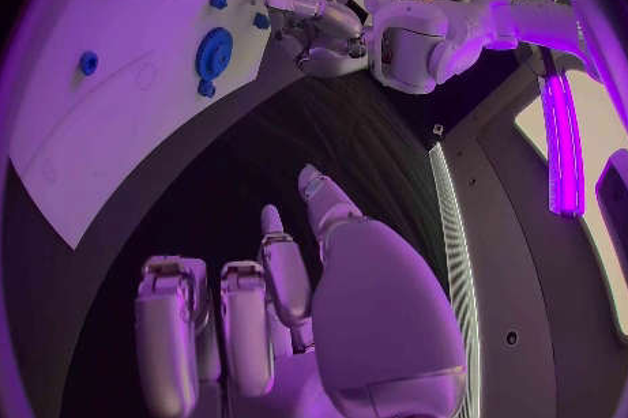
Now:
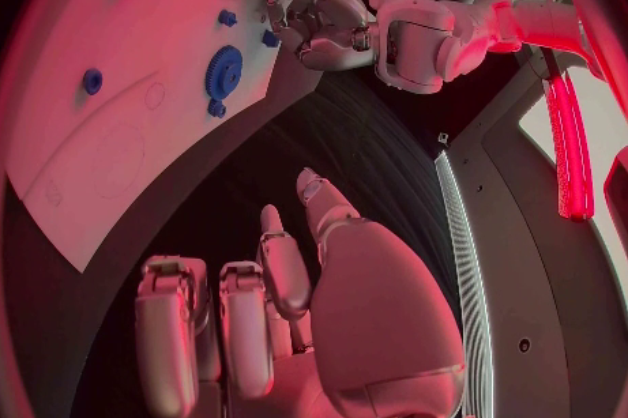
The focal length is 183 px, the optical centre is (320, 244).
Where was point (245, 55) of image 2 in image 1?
[236, 36]
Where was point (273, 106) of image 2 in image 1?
[264, 88]
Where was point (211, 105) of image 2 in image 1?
[201, 85]
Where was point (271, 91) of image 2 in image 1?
[263, 73]
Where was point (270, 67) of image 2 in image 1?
[261, 49]
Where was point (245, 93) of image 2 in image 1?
[236, 74]
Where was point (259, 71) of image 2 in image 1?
[250, 53]
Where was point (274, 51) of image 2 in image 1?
[266, 33]
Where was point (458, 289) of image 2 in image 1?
[447, 279]
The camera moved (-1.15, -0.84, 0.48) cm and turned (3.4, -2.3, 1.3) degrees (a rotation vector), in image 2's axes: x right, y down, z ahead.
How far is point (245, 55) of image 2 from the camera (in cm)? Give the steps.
Same point in image 1: (236, 36)
Lens distortion: too large to triangulate
Depth by eye ≈ 19.8 cm
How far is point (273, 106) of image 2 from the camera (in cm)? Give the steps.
Same point in image 1: (264, 88)
Lens distortion: too large to triangulate
Depth by eye ≈ 41.9 cm
